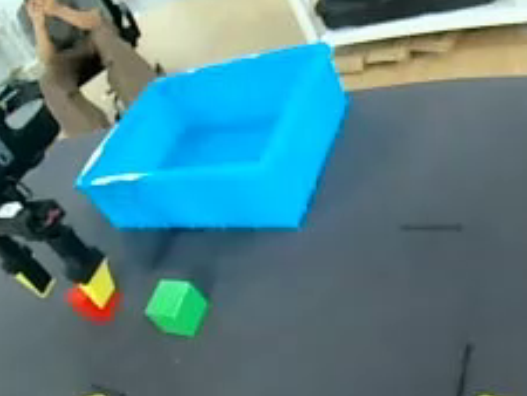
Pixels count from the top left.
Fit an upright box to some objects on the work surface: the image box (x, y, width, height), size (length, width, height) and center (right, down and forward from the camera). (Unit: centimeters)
- green cube: [145, 281, 63, 56], [3.5, 3.2, 2.7], [-6.4, 8.6, 36.5] cm

